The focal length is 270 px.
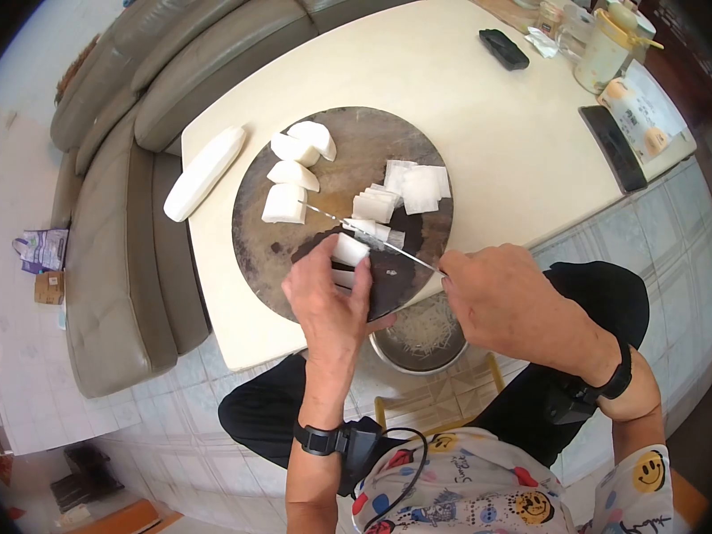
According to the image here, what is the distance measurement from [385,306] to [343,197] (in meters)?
0.14

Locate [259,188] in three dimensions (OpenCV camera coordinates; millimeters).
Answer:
(-142, -117, 377)

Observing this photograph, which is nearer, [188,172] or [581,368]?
[581,368]

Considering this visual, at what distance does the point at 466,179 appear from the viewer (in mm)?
339

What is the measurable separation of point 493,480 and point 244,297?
0.46 meters

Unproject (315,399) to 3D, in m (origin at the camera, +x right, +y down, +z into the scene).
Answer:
(-0.044, 0.141, 0.268)

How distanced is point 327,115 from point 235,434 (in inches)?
23.27

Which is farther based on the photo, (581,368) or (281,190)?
(281,190)

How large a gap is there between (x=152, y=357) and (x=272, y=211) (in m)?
0.67

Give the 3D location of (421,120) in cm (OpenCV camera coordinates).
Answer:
(9.9, -22.3, 36.6)

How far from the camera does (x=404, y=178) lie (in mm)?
304

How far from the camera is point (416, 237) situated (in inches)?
12.15

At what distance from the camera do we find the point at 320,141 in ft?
1.02

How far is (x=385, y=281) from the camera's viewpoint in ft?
1.03

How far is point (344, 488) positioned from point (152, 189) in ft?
4.06

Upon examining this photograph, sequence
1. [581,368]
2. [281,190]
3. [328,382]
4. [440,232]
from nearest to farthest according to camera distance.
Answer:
[581,368]
[328,382]
[440,232]
[281,190]

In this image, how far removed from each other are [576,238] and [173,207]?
108.1 cm

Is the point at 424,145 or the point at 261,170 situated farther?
the point at 261,170

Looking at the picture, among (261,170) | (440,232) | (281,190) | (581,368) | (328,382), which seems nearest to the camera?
(581,368)

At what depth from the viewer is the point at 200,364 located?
1008 millimetres

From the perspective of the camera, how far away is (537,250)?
69.8 cm

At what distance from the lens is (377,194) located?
0.31 metres

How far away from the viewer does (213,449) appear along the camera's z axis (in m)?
0.96
